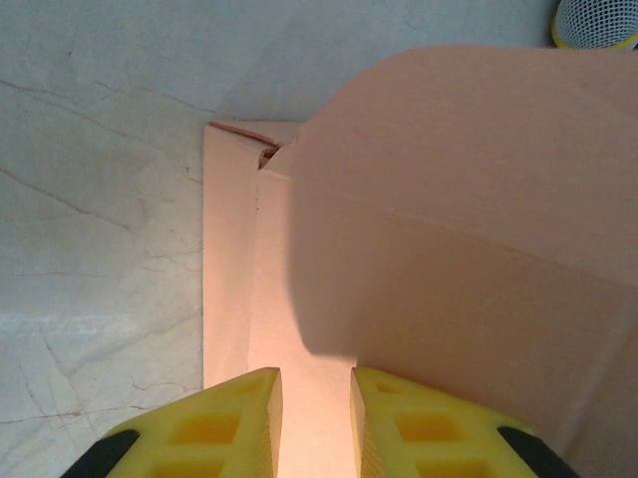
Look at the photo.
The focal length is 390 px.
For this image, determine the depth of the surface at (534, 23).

Roughly 9.4 inches from the viewpoint.

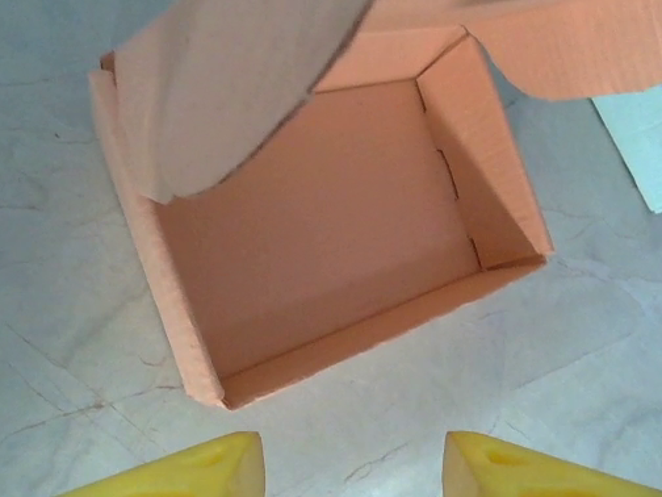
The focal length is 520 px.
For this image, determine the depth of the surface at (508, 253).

Roughly 9.0 inches from the viewpoint.

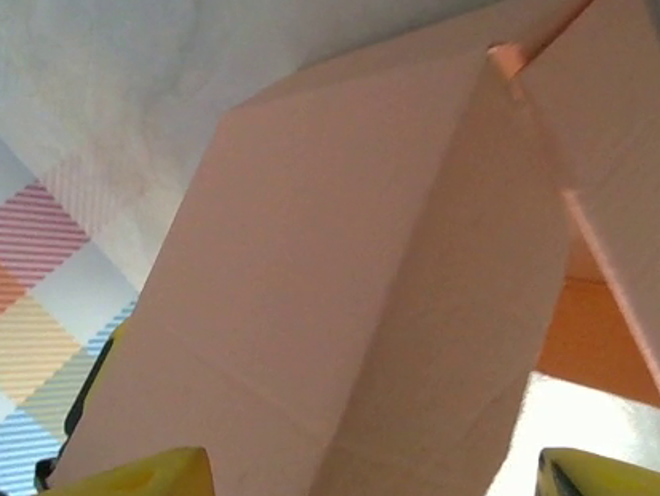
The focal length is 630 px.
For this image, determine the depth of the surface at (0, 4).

Roughly 15.6 inches from the viewpoint.

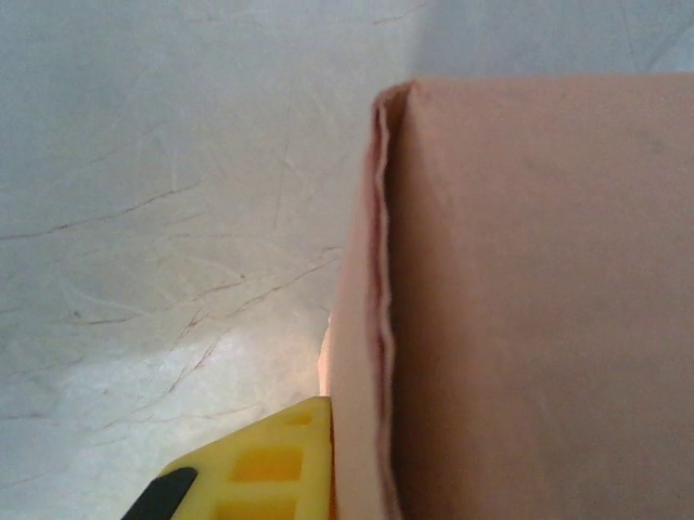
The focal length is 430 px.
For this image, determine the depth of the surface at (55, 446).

Roughly 3.9 inches from the viewpoint.

